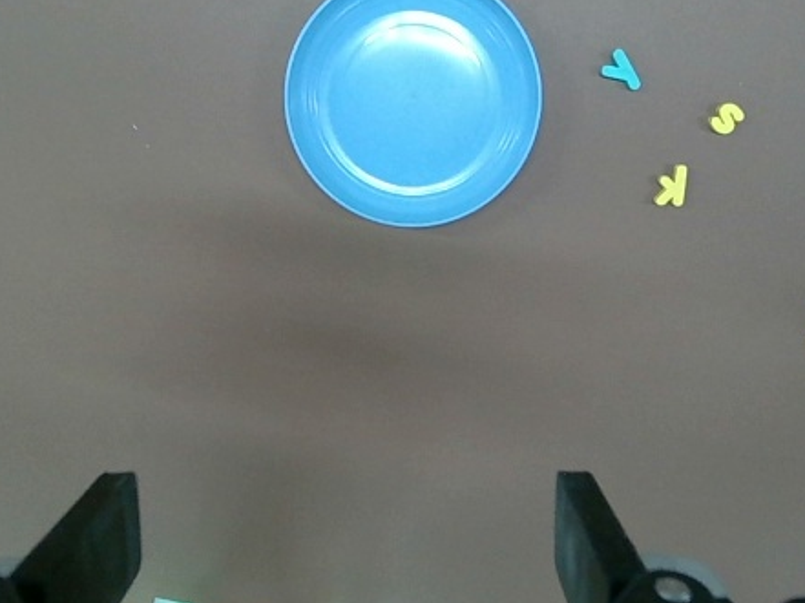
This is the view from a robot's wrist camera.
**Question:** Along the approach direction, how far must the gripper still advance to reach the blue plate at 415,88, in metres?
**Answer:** About 0.406 m

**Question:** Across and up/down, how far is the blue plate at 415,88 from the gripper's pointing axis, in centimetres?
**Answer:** Right 2.6 cm and up 13.1 cm

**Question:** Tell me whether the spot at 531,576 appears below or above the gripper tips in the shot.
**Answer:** Below

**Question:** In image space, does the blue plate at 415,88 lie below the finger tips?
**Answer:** No

